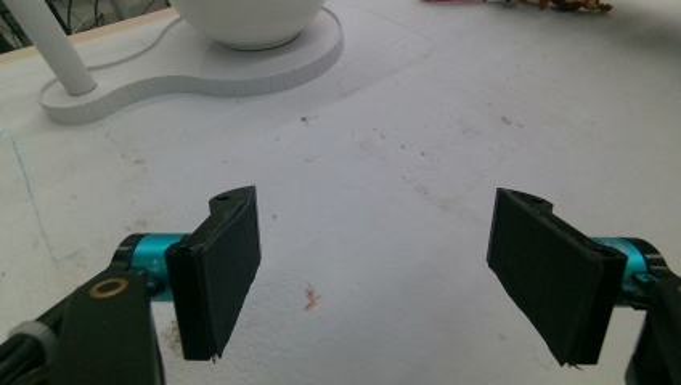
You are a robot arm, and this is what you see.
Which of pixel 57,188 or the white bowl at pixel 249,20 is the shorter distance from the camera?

pixel 57,188

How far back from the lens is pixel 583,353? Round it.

roughly 7 centimeters

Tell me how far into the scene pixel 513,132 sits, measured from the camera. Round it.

roughly 25 centimeters

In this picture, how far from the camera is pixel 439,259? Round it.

roughly 18 centimeters

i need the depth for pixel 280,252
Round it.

roughly 18 centimeters

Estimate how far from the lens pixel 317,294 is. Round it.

roughly 17 centimeters

